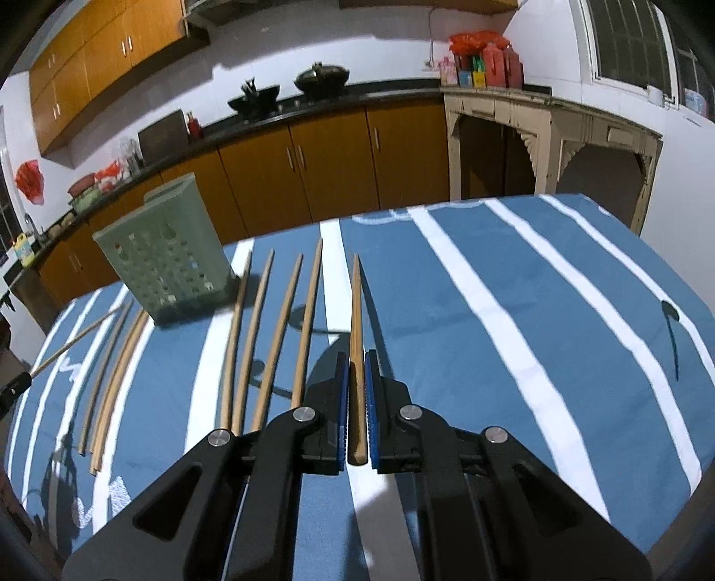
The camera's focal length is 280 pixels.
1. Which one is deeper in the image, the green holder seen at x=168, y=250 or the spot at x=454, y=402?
The green holder seen at x=168, y=250.
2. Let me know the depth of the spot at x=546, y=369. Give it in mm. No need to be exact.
Roughly 174mm.
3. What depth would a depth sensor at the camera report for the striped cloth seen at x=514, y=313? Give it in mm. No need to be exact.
Roughly 224mm.
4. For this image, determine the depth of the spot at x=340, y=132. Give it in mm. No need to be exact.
Roughly 1193mm.
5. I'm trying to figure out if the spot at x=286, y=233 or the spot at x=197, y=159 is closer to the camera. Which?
The spot at x=286, y=233.
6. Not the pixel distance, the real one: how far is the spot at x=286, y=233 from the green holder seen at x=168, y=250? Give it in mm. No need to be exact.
Roughly 193mm.
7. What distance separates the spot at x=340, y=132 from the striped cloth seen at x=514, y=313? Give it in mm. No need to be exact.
Roughly 1270mm.
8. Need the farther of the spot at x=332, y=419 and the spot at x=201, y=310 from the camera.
The spot at x=201, y=310.
